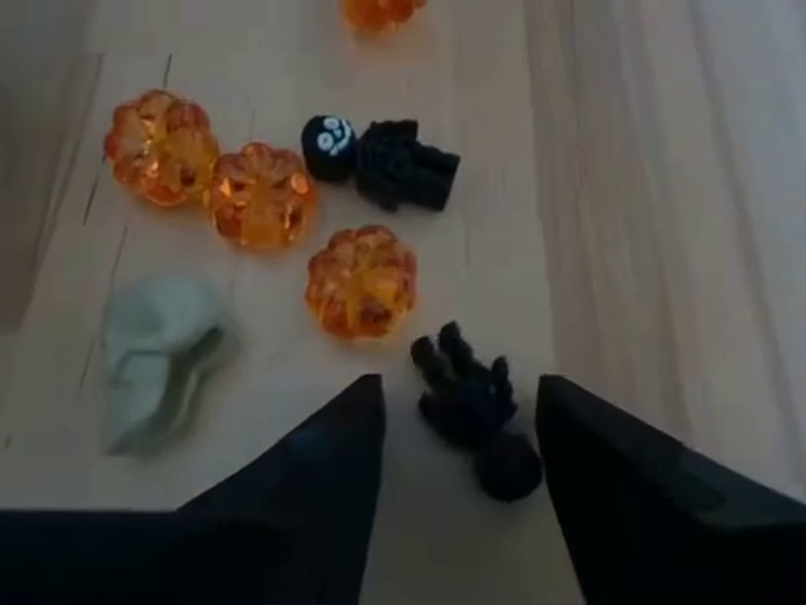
fingertip move to the orange pumpkin at 363,269	left: 0.018 meters, then up: 0.025 meters, then forward: 0.005 meters
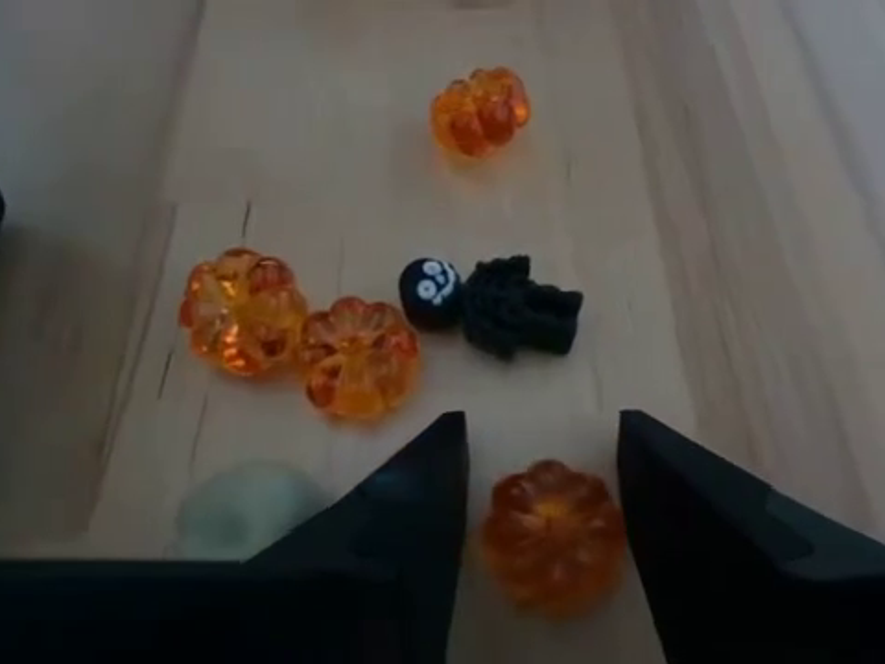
fingertip move to the orange ball at 482,111	left: 0.011 meters, then up: 0.055 meters, then forward: 0.046 meters
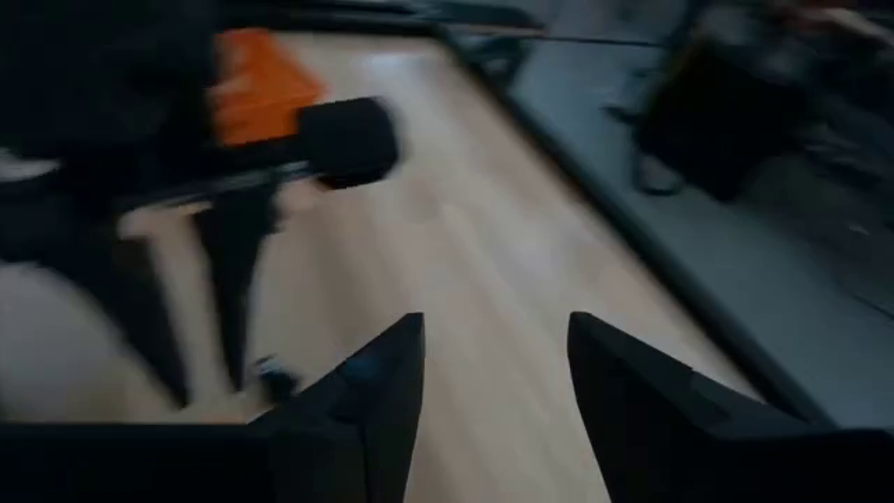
fingertip move to the orange bin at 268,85	left: 0.174 meters, then up: 0.054 meters, then forward: 0.335 meters
